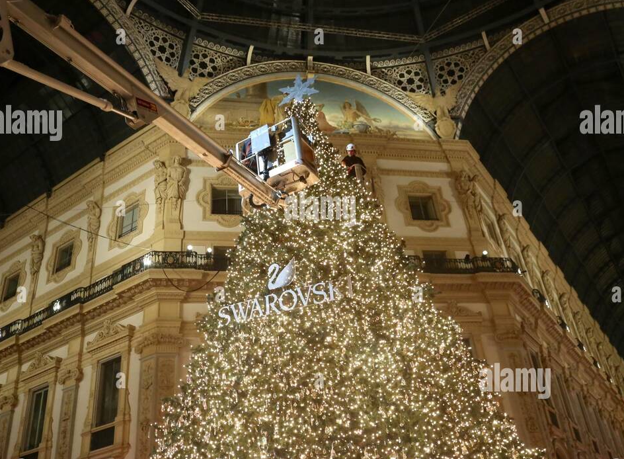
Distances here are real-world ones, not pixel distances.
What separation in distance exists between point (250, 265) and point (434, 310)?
4165mm

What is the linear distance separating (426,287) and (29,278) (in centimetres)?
1770

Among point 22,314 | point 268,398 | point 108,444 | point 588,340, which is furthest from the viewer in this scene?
point 588,340

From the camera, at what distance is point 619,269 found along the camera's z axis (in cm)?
4081

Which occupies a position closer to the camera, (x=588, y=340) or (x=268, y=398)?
(x=268, y=398)

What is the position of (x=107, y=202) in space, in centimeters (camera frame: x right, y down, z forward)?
(-832, -108, 2136)

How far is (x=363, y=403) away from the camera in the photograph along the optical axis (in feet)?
30.6

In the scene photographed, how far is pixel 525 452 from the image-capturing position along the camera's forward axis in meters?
10.2

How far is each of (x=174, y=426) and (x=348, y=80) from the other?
59.1ft

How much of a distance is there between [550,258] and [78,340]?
26.9 metres

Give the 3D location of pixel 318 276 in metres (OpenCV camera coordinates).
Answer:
(0.13, 0.97, 10.58)

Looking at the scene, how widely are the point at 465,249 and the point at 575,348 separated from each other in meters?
10.0

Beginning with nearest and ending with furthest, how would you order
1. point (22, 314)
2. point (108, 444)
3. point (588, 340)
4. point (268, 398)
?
point (268, 398) → point (108, 444) → point (22, 314) → point (588, 340)

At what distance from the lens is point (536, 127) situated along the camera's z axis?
92.2 ft

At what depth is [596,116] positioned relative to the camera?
28392 mm

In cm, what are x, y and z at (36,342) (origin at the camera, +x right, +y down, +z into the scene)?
(-1020, 418, 1933)

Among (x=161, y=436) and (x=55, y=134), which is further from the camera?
(x=55, y=134)

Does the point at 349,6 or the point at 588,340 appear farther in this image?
the point at 588,340

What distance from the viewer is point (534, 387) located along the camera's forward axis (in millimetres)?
17586

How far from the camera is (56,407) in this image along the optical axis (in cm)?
1741

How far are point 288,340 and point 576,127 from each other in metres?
26.5

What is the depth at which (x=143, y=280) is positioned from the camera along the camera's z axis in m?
17.1

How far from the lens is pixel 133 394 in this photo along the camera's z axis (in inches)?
622
